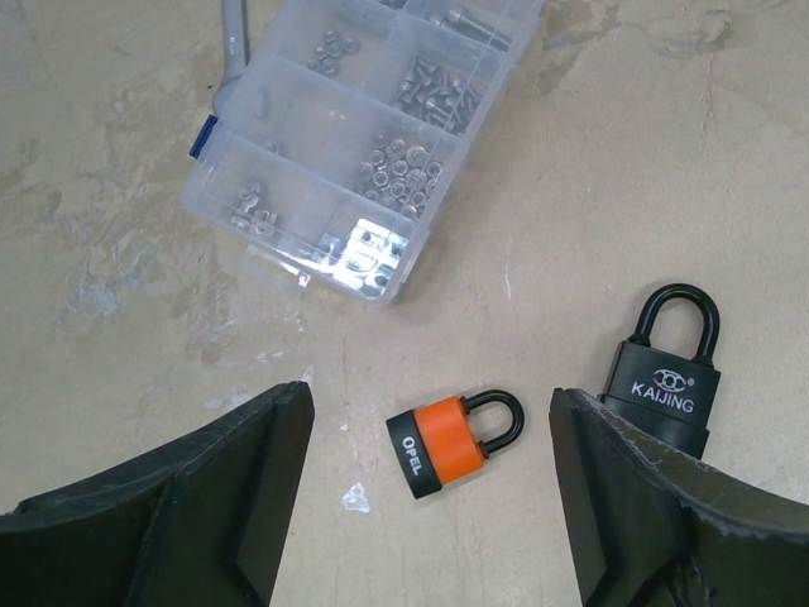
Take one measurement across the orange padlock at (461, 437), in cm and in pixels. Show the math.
Actual size ~ 4.1 cm
Opposite edges: (447, 399), (474, 471)
Apparent size = sqrt((474 - 447)**2 + (471 - 399)**2) = 77 px
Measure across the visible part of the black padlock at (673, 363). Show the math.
Actual size ~ 5.2 cm
Opposite edges: (621, 344), (718, 380)
Apparent size = sqrt((718 - 621)**2 + (380 - 344)**2) = 103 px
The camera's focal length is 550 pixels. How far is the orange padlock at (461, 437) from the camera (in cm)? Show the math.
Depth = focal length * actual size / apparent size = 550 * 4.1 / 77 = 29.3 cm
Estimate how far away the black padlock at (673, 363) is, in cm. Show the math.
Depth = focal length * actual size / apparent size = 550 * 5.2 / 103 = 27.8 cm
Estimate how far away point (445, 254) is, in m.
0.32
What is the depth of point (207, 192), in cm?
30.0
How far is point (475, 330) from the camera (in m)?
0.32
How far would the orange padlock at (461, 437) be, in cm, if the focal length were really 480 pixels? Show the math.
Depth = focal length * actual size / apparent size = 480 * 4.1 / 77 = 25.6 cm
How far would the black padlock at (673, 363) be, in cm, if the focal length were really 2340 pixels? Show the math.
Depth = focal length * actual size / apparent size = 2340 * 5.2 / 103 = 118.1 cm
